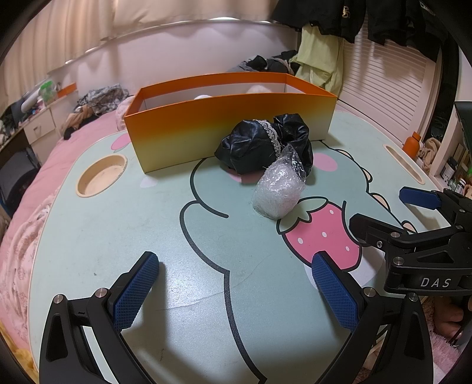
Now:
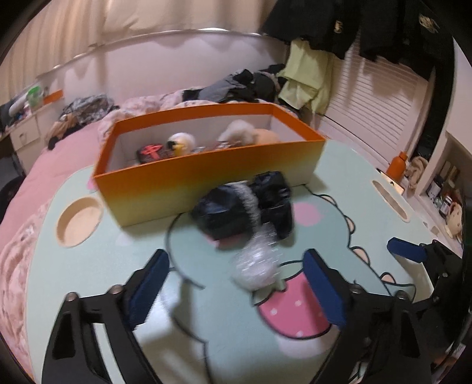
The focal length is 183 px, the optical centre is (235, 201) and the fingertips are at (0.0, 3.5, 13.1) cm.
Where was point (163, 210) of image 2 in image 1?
[188, 154]
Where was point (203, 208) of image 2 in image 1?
[228, 142]
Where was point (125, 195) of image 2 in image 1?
[153, 136]
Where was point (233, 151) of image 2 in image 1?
[254, 96]
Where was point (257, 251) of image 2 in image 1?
[281, 169]
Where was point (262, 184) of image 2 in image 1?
[282, 121]
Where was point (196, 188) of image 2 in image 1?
[220, 130]
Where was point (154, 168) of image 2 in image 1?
[183, 107]
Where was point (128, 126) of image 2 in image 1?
[151, 91]
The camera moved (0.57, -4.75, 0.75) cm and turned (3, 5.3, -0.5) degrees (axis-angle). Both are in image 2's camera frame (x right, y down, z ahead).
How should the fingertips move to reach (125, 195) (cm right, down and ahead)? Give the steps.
Same point in image 1: (153, 136)
Lens distortion: too large to triangulate
Estimated depth ≈ 13.3 cm
Right of the camera ≈ -9.3 cm
Down from the camera ≈ -0.5 cm
Offset = (right, down, depth) − fingertips = (-9.3, -0.5, 13.3) − (0.0, 3.5, 13.1) = (-9.3, -4.0, 0.2) cm
Would closing now pinch that exact spot? no
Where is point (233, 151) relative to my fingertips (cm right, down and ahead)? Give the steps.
Same point in image 1: (254, 96)
Lens distortion: too large to triangulate
Estimated depth ≈ 14.5 cm
Right of the camera = (x − centre x) × depth ÷ focal length = (233 − 235) × 14.5 ÷ 183 = -0.2 cm
Down from the camera = (y − centre y) × depth ÷ focal length = (151 − 201) × 14.5 ÷ 183 = -4.0 cm
Offset = (right, down, depth) − fingertips = (-0.2, -4.0, 14.5) − (0.0, 3.5, 13.1) = (-0.2, -7.5, 1.4) cm
Would closing now pinch that exact spot? no
